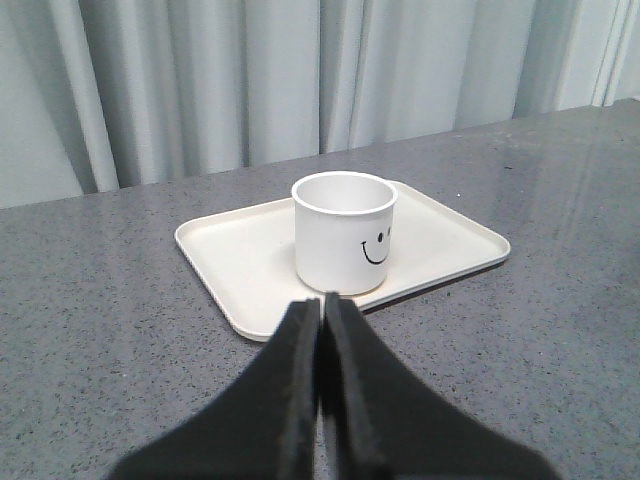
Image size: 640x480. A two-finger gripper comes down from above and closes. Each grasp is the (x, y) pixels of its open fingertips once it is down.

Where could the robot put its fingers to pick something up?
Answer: [[486, 250], [518, 254]]

